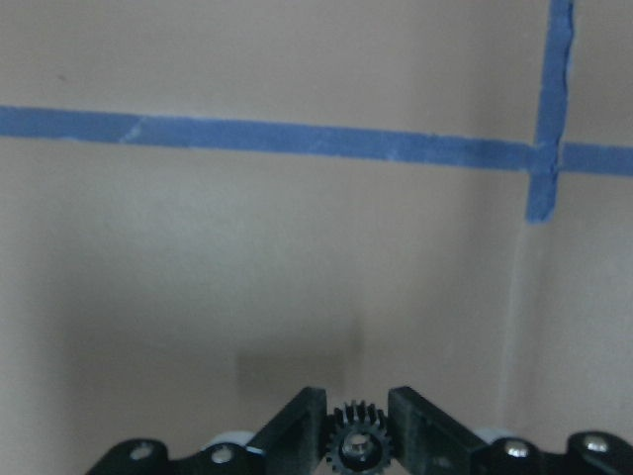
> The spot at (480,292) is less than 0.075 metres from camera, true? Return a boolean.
false
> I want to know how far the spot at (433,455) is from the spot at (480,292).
0.070 metres
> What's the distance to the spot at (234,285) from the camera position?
0.161 metres
